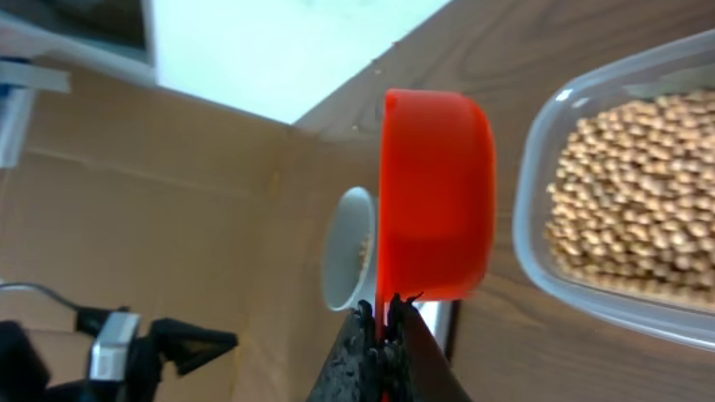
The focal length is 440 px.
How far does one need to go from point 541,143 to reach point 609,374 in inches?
5.46

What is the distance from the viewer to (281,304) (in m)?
0.891

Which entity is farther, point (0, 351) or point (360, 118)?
point (360, 118)

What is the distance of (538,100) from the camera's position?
0.349 meters

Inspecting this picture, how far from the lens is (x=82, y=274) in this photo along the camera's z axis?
102.1cm

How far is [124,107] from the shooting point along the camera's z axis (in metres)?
1.078

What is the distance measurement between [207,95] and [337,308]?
87.0cm

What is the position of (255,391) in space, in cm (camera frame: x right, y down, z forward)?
(-20.7, 38.9, 90.7)

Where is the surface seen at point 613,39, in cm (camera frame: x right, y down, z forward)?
(17.9, -11.3, 29.6)

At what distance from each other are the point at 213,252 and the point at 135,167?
281 mm

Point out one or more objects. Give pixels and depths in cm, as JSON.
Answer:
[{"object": "bowl", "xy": [347, 250], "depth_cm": 48.2}, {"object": "tub", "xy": [673, 190], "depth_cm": 18.9}, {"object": "scoop", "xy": [436, 200], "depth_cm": 10.1}]

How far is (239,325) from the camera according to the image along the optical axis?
114.0 cm

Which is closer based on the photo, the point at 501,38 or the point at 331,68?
the point at 501,38

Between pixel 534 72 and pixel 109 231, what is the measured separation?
1020mm

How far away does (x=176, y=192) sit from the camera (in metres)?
1.109

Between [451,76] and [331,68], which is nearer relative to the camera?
[451,76]

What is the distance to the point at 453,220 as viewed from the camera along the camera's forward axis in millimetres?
101

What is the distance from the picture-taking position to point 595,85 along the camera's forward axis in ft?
0.702
